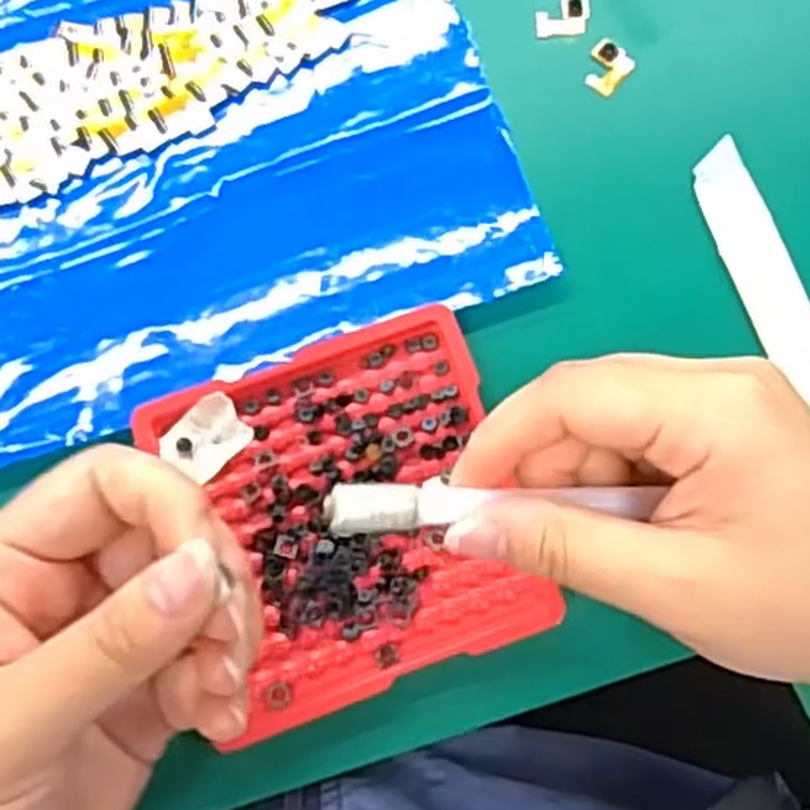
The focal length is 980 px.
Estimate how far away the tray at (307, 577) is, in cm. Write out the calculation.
Endpoints: (139, 450), (465, 337)
True span ≈ 10.0 cm
Apparent span = √((465 − 139)² + (450 − 337)²) = 345 px
Distance = focal length × true span / apparent span = 980 × 10.0 / 345 = 28.4 cm
